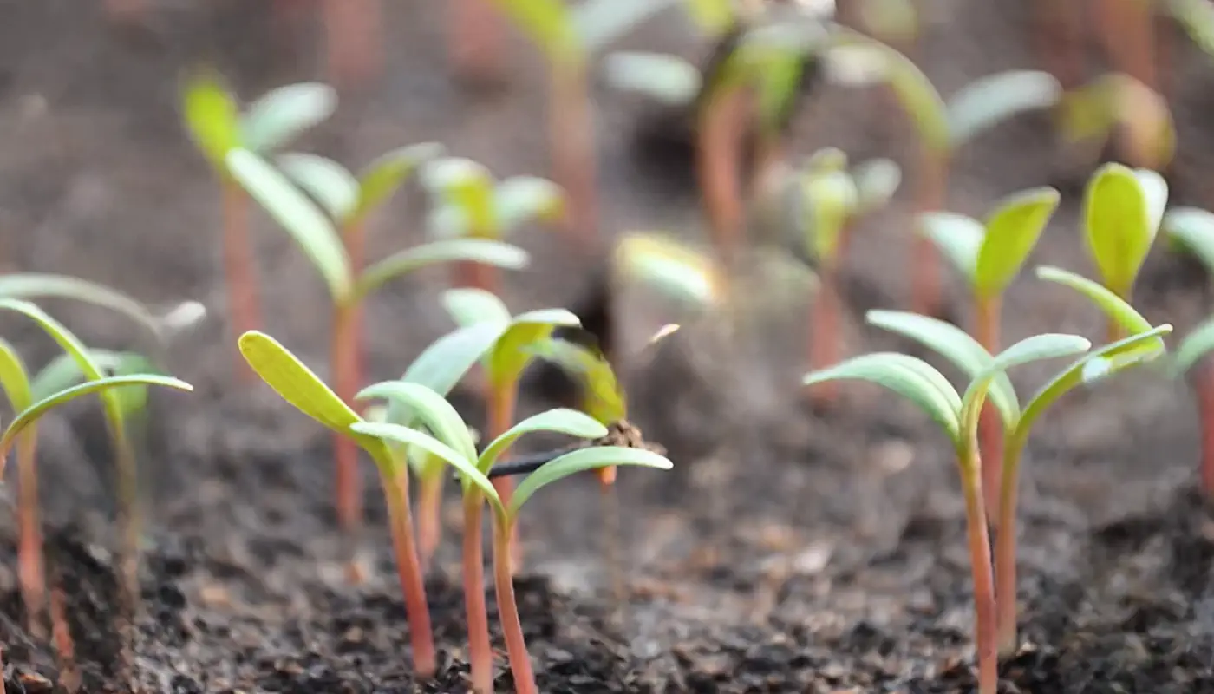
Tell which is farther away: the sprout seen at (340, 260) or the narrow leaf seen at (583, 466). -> the sprout
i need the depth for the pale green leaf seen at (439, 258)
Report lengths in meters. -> about 0.191 m
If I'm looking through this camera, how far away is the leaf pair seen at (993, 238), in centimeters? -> about 18.1 cm
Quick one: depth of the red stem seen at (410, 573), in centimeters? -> about 18.0 cm
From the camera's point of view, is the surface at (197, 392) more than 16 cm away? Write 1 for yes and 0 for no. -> 1
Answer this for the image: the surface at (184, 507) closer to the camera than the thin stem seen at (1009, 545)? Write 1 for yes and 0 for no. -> 0
